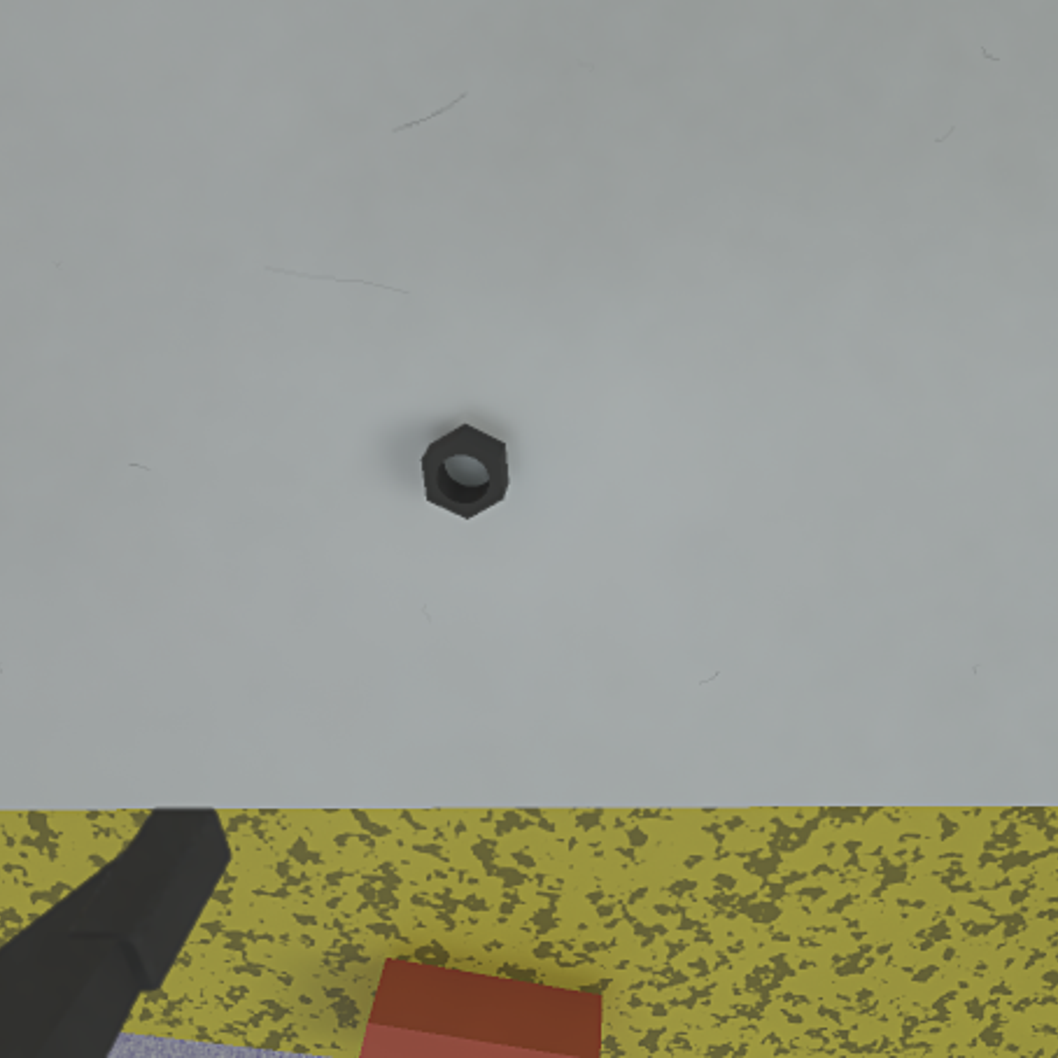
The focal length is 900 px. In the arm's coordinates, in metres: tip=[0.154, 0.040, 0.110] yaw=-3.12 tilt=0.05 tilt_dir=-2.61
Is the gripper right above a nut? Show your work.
Nut: at (450, 488)
Spot straight below the gripper: (669, 456)
Gap right in the image ~ -0.046 m
Gap up in the image ~ -0.004 m
Image right, in the arm's axes = (cos(yaw), sin(yaw)) = (cos(-3.12), sin(-3.12)) = (-1.000, -0.022)
Image up, in the arm's axes = (-sin(yaw), cos(yaw)) = (0.022, -1.000)
Move = gap right * image right + gap up * image up = -0.046 * (-1.000, -0.022) + (-0.004) * (0.022, -1.000) = (0.046, 0.005) m
Goal = tip + move = (0.154, 0.040) + (0.046, 0.005) = (0.200, 0.045) m
Distance to move = sqrt(0.046**2 + 0.005**2) = 0.046 m
Lined up (within 0.02 m)? 0.046 >= 0.02, so no
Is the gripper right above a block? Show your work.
Block: at (476, 1017)
Spot straight below the gripper: (669, 456)
Gap right in the image ~ -0.058 m
Gap up in the image ~ -0.163 m
Image right, in the arm's axes = (cos(yaw), sin(yaw)) = (cos(-3.12), sin(-3.12)) = (-1.000, -0.022)
Image up, in the arm's axes = (-sin(yaw), cos(yaw)) = (0.022, -1.000)
Move = gap right * image right + gap up * image up = -0.058 * (-1.000, -0.022) + (-0.163) * (0.022, -1.000) = (0.054, 0.164) m
Goal = tip + move = (0.154, 0.040) + (0.054, 0.164) = (0.208, 0.204) m
Distance to move = sqrt(0.054**2 + 0.164**2) = 0.173 m
Lined up (within 0.02 m)? 0.173 >= 0.02, so no
